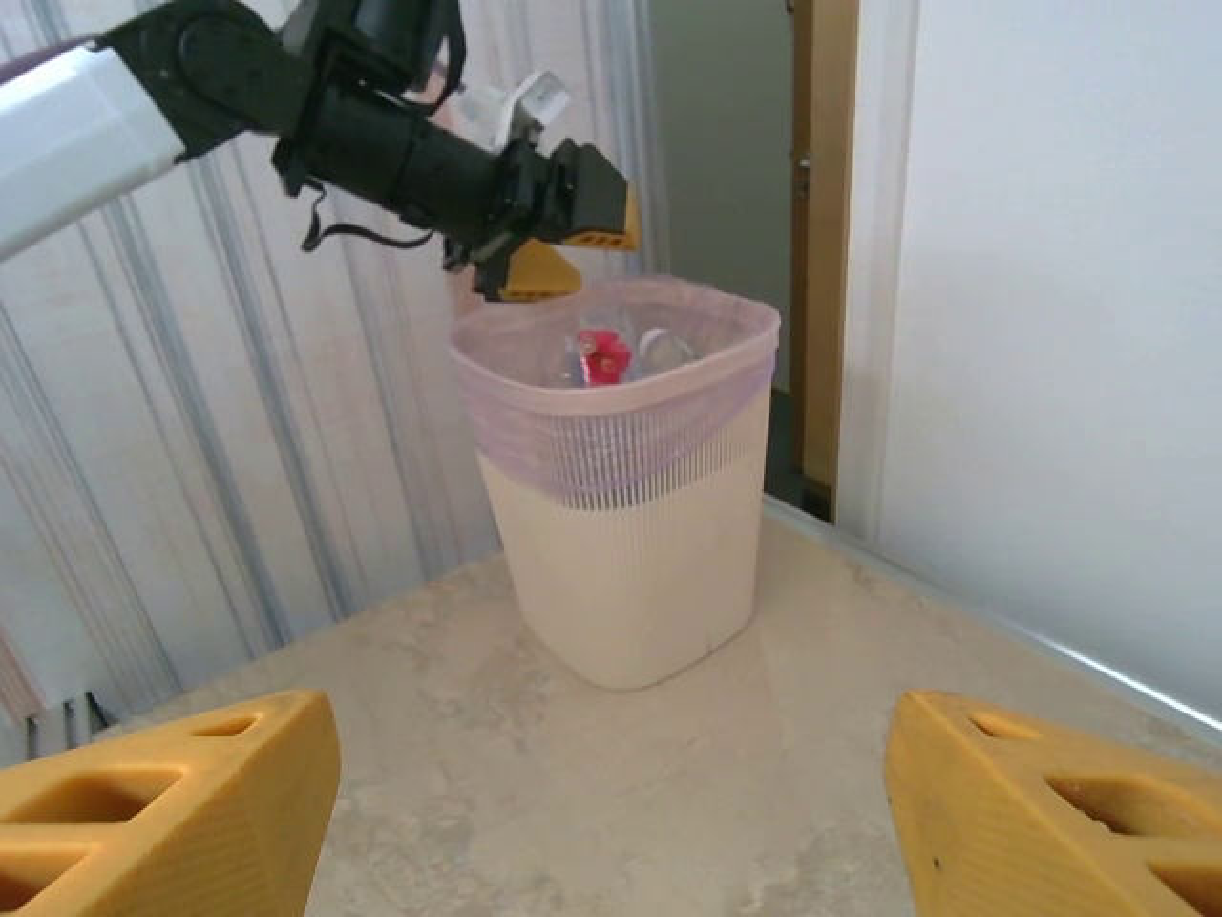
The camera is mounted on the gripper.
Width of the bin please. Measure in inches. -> 9.2 in
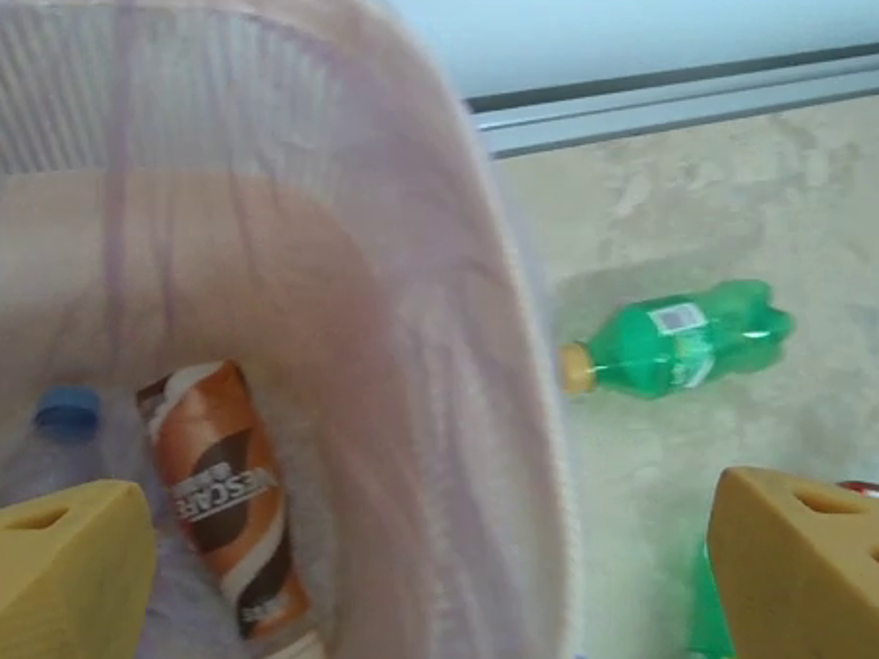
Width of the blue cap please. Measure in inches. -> 1.3 in
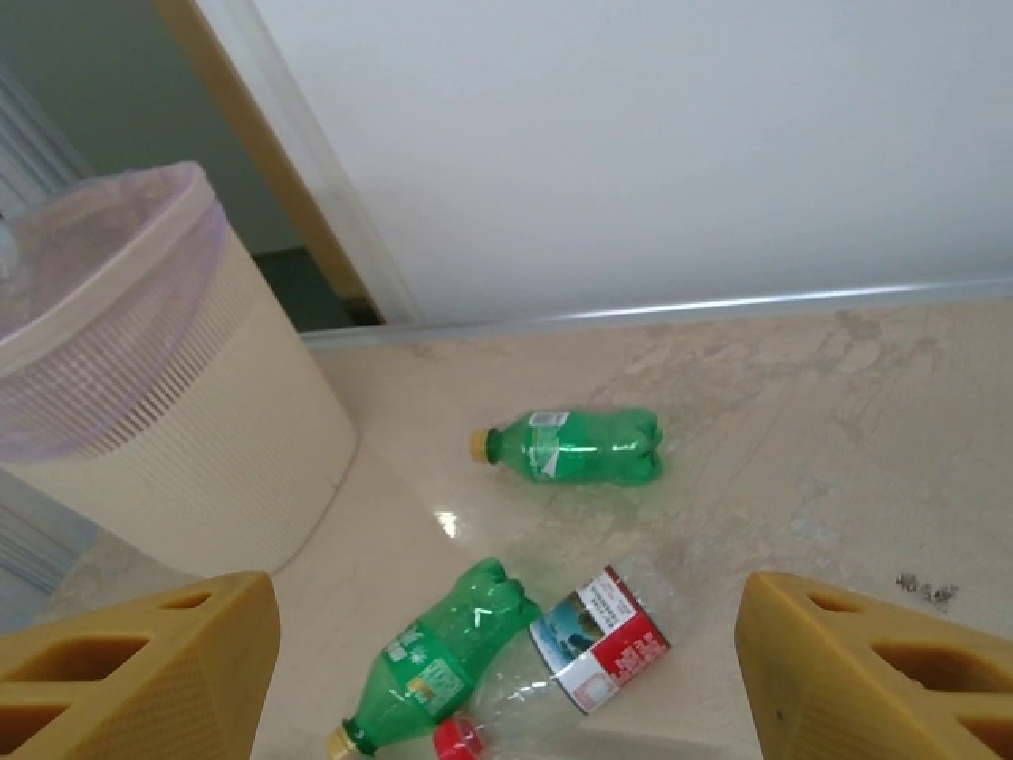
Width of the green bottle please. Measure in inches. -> 2.2 in
